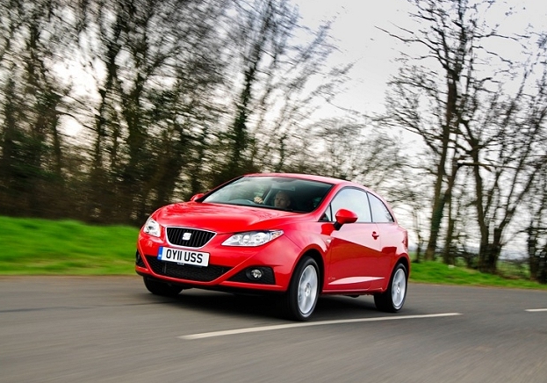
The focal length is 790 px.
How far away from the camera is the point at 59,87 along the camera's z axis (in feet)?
57.5

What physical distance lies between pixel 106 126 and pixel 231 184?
9.03 m

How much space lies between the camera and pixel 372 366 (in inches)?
245

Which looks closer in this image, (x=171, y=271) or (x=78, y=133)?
(x=171, y=271)

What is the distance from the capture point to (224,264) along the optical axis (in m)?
7.89

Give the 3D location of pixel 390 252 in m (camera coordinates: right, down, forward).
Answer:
(1.59, 0.83, 10.82)

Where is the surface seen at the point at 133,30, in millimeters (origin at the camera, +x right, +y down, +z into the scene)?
(-3330, -3819, 18858)

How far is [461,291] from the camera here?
18441mm

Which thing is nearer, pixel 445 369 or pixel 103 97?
pixel 445 369

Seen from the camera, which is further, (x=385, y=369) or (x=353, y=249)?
(x=353, y=249)

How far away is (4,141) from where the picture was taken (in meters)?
15.8

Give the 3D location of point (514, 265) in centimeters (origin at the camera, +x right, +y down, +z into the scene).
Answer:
(993, 306, 3279)

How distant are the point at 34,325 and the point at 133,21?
44.5 feet

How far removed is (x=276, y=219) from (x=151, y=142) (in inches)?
457

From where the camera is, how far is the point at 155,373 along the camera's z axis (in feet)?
16.4

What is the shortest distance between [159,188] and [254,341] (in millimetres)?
13143

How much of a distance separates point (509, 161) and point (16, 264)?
896 inches

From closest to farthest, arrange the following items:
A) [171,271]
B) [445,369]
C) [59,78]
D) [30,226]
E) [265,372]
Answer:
[265,372], [445,369], [171,271], [30,226], [59,78]

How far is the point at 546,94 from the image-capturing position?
30.9 m

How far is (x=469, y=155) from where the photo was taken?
31.0 m

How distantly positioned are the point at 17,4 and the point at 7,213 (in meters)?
4.53

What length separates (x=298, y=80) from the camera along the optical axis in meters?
22.3

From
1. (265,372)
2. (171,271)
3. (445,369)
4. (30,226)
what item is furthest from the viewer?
(30,226)
